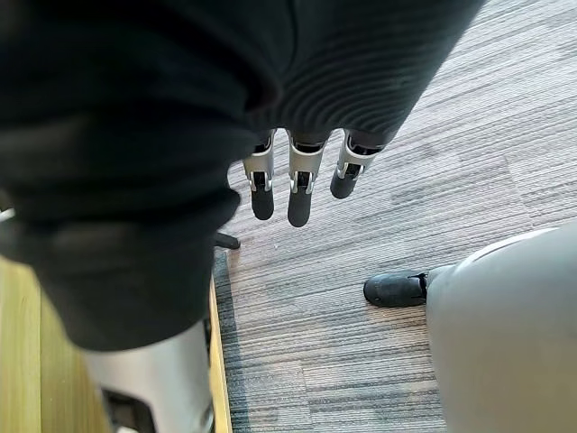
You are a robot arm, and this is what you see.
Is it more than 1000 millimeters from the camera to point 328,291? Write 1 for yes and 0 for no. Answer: 0
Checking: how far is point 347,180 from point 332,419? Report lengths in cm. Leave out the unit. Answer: 53.4
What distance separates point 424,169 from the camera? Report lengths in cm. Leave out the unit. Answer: 52.6
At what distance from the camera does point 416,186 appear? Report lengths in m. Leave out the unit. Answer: 0.527
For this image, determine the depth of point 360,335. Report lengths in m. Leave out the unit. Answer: 0.523
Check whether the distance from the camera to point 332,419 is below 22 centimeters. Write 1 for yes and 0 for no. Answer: 0
